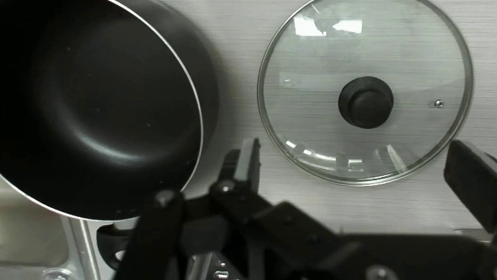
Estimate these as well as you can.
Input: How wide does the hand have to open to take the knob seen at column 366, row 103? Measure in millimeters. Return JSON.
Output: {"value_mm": 57}
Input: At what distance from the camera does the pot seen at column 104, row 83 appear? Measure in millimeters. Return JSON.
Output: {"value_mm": 435}
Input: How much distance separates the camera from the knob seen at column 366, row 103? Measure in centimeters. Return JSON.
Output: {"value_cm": 35.5}
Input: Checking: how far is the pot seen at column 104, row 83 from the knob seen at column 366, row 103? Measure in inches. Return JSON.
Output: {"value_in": 12.8}
